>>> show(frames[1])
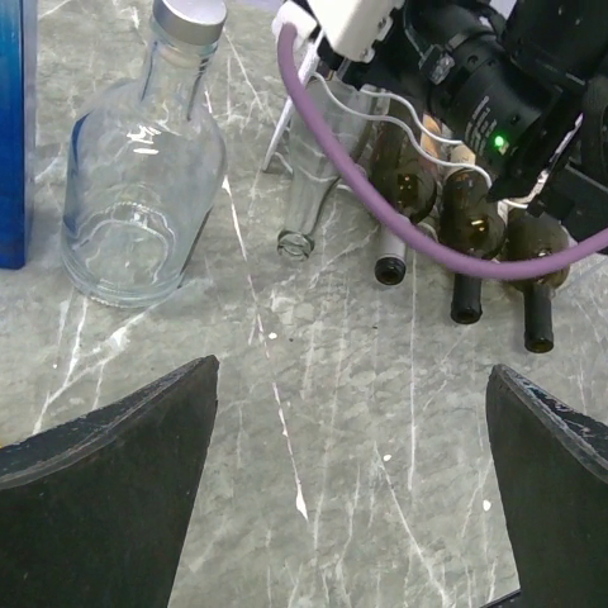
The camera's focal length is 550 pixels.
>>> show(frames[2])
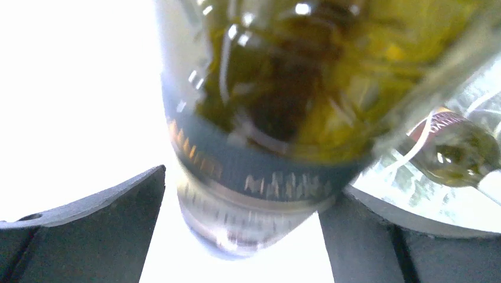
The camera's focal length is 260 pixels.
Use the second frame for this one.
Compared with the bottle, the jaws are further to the left in the image.
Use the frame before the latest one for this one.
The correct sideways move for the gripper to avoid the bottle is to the right.
